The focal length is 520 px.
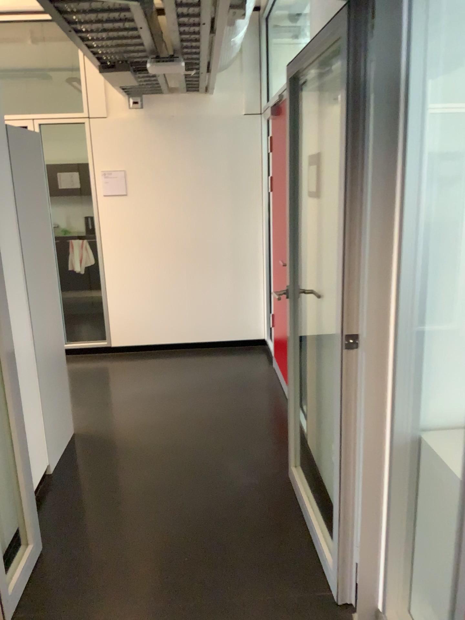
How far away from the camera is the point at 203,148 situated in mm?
4625

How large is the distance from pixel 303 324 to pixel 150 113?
2762 millimetres

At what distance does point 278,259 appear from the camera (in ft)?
13.1

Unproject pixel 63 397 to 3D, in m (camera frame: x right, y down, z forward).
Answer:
(-1.05, 0.58, 3.21)

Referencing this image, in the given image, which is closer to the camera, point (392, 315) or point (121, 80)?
point (392, 315)

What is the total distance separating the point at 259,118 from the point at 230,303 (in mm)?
1701

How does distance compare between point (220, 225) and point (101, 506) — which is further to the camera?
point (220, 225)

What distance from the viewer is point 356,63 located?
1579 millimetres

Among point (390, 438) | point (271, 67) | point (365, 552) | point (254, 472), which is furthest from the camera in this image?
point (271, 67)

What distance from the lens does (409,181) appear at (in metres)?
1.48

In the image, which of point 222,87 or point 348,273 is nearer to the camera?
point 348,273

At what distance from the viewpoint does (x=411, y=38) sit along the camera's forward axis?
142 centimetres

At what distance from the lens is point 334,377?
2414 millimetres

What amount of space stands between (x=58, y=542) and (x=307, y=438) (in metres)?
1.33

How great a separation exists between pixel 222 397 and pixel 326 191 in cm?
204

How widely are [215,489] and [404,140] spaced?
2.00m

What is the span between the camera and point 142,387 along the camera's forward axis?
13.5ft

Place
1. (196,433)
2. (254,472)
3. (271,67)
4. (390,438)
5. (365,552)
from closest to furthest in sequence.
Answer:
(390,438)
(365,552)
(254,472)
(196,433)
(271,67)

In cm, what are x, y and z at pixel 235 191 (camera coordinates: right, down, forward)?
(3, -103, 475)

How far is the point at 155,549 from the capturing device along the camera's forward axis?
2303 millimetres

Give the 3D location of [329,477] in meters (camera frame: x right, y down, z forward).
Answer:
(0.46, 0.82, 2.45)

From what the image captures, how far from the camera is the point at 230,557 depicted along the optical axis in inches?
88.5

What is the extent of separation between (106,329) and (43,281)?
215 centimetres
